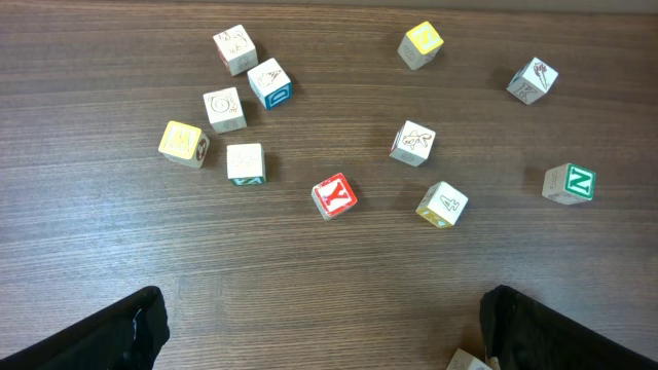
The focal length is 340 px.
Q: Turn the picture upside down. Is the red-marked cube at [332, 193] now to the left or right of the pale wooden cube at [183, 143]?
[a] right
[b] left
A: b
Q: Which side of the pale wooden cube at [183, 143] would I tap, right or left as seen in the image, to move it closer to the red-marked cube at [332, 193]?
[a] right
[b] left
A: b
